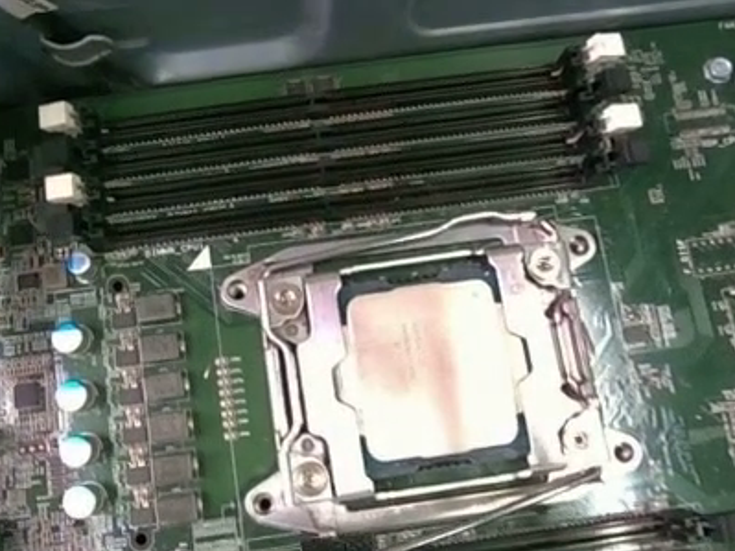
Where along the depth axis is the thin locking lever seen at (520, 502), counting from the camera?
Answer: roughly 19.1 centimeters
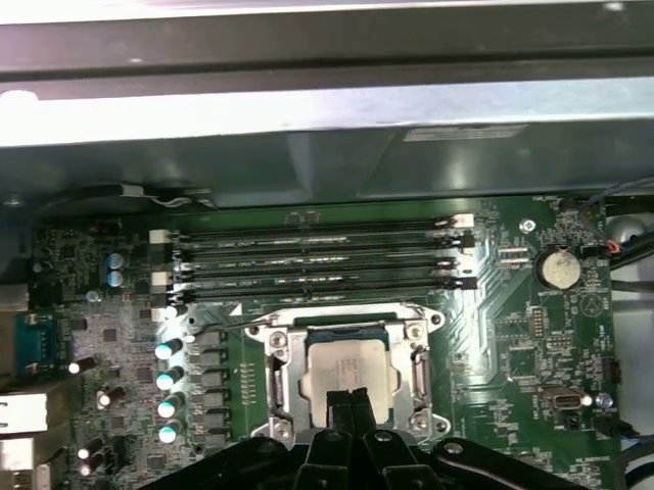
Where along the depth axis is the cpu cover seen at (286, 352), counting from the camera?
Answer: roughly 20.5 centimeters
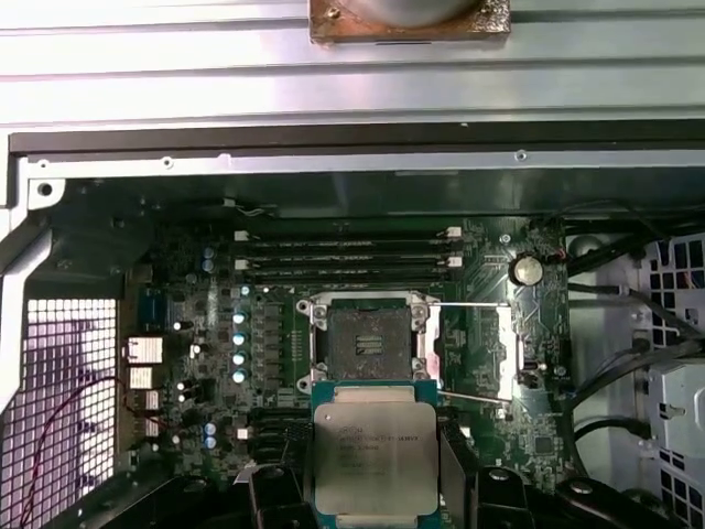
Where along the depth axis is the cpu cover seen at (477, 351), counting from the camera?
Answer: roughly 31.0 centimeters
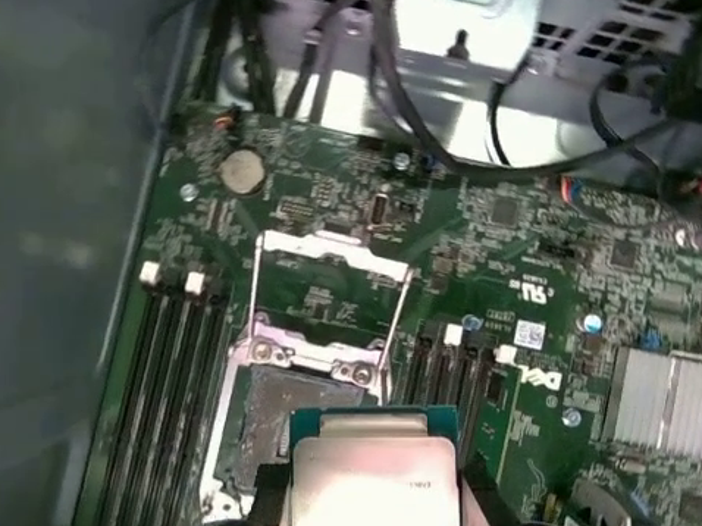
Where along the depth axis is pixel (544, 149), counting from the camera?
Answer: roughly 28.8 centimeters
